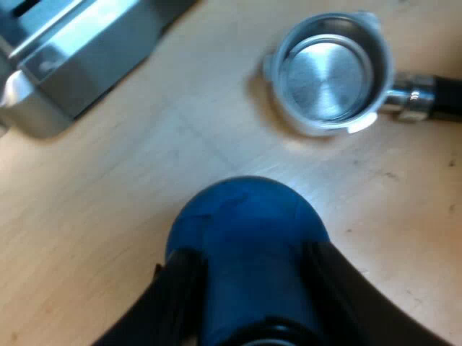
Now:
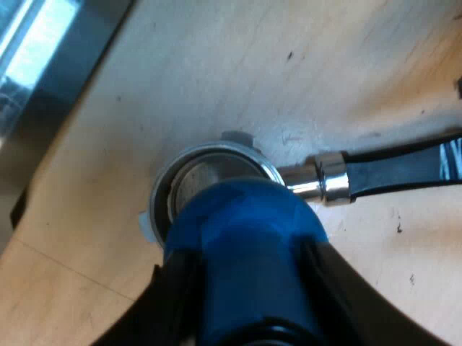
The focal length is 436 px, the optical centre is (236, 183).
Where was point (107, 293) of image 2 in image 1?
[203, 142]
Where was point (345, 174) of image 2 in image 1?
[432, 94]
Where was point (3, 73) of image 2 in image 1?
out of view
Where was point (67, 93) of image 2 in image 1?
out of view
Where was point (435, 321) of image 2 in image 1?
out of view
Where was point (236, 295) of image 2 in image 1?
on the gripper
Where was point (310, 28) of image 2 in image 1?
out of view
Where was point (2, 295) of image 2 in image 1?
[116, 115]
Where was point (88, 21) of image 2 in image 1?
out of view
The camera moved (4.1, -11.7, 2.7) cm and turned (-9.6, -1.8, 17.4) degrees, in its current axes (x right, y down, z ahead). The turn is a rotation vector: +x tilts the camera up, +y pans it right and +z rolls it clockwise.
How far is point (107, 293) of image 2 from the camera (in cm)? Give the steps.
In image 1: (203, 142)
Lens distortion: small
Corrected for the turn = (203, 142) rotated by (9.6, 1.8, -17.4) degrees = (194, 78)
Parallax in y = 78 - 293 = -215 px
Pixels from centre = 78 - 183 = -105 px
Depth = (focal length · move down - pixels from centre · move ahead) / parallax = (436 · (-11.7) - (-105) · 2.7) / (-215) = (-5101.2 - (-283.5)) / (-215) = -4817.7 / (-215) = 22.4 cm
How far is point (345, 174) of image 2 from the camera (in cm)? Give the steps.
In image 1: (432, 94)
Lens distortion: small
Corrected for the turn = (432, 94) rotated by (9.6, 1.8, -17.4) degrees = (411, -49)
Parallax in y = -49 - 174 = -223 px
Pixels from centre = -49 - 183 = -232 px
Depth = (focal length · move down - pixels from centre · move ahead) / parallax = (436 · (-11.7) - (-232) · 2.7) / (-223) = (-5101.2 - (-626.4)) / (-223) = -4474.8 / (-223) = 20.1 cm
